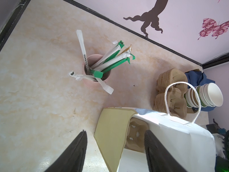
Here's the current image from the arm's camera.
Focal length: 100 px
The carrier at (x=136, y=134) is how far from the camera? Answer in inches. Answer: about 16.4 in
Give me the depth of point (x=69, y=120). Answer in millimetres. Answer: about 364 mm
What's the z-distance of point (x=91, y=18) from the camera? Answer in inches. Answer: about 18.8 in
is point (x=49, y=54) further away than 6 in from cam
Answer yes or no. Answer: yes
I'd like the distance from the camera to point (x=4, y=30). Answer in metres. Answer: about 0.356 m
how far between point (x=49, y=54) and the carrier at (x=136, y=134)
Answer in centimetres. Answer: about 47.3 cm
